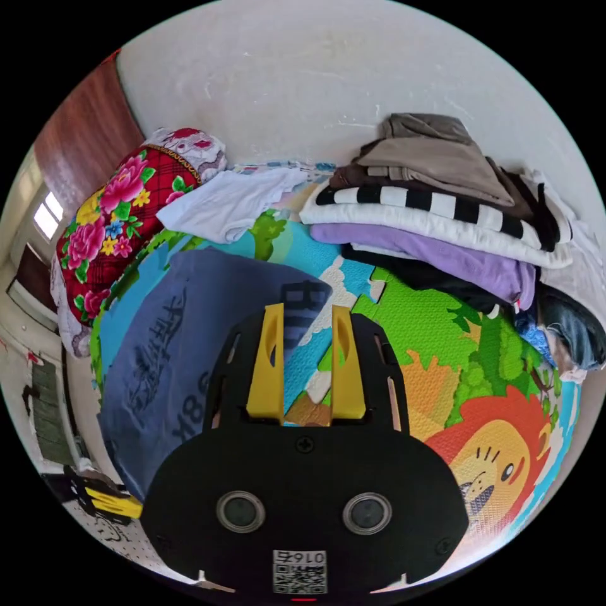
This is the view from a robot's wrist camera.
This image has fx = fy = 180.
Q1. Camera-to-point at (x=350, y=298) range in millimetres? Reply in plain English.
A1. 239 millimetres or so.

Q2. Camera-to-point at (x=414, y=185) range in millimetres? Reply in plain English.
A2. 165 millimetres or so.

Q3. Camera-to-point at (x=252, y=187) range in millimetres? Reply in plain English.
A3. 415 millimetres or so.

Q4. Camera-to-point at (x=180, y=221) range in millimetres? Reply in plain English.
A4. 417 millimetres or so.

Q5. Camera-to-point at (x=248, y=389) range in millimetres? Reply in plain English.
A5. 66 millimetres or so.

